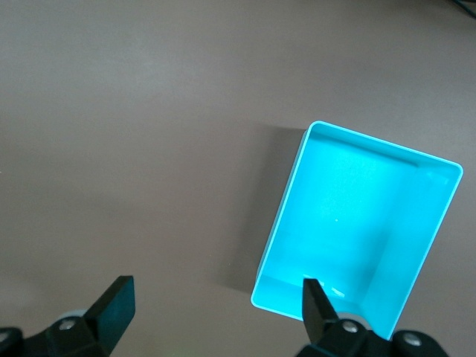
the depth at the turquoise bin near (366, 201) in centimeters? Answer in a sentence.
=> The distance from the camera to the turquoise bin is 53.8 centimeters.
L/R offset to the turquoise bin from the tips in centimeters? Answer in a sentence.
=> The lateral move that lines the hand up with the turquoise bin is 25.2 centimeters right.
